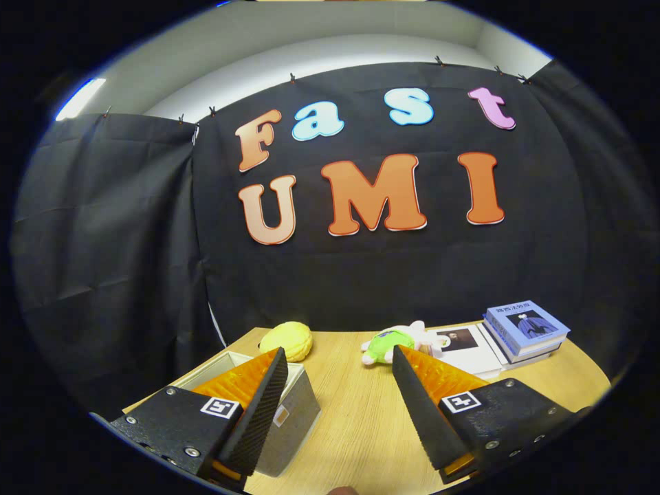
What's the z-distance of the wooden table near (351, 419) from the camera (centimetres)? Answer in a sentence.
Along the camera's viewing axis, the wooden table near (351, 419) is 31.9 cm out.
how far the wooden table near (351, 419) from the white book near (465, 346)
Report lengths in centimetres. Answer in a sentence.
The actual distance between the wooden table near (351, 419) and the white book near (465, 346) is close to 35.0 cm.
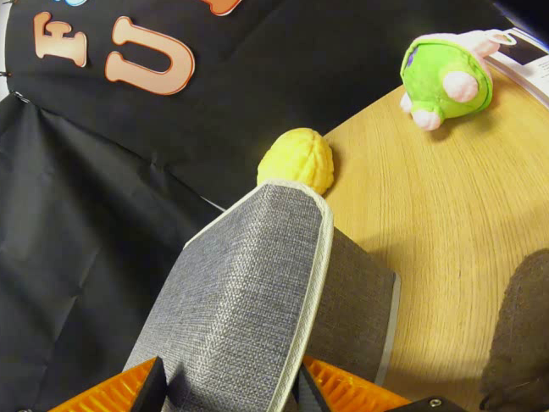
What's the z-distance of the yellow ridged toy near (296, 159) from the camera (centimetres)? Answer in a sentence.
Along the camera's viewing axis, the yellow ridged toy near (296, 159) is 45.6 cm out.
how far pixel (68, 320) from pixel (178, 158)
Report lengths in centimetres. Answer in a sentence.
The actual distance between pixel (68, 320) and pixel (178, 158) is close to 76.9 cm.
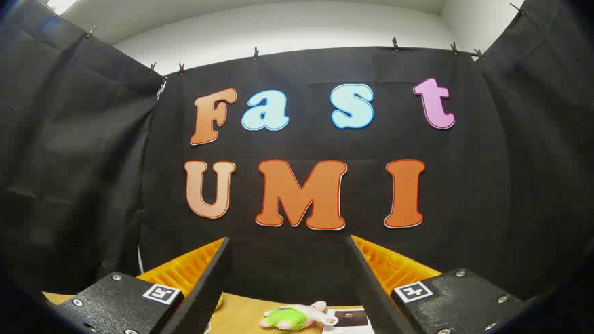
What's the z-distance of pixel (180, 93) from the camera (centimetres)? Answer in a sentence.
Along the camera's viewing axis, pixel (180, 93) is 113.1 cm out.
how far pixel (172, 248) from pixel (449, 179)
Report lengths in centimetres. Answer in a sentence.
The actual distance between pixel (172, 248) and pixel (449, 179) is close to 128.8 cm.
